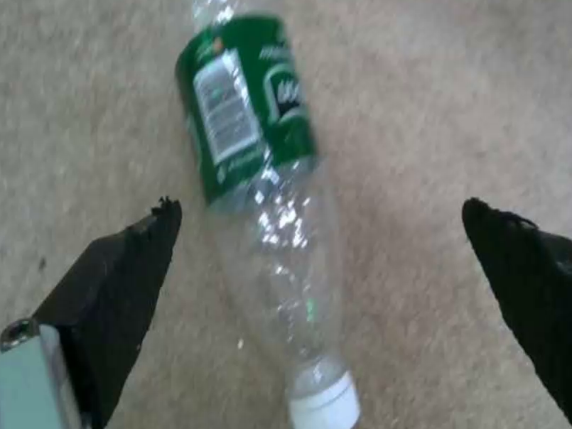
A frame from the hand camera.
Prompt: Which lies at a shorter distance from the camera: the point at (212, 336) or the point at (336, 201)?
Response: the point at (212, 336)

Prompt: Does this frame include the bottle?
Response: yes

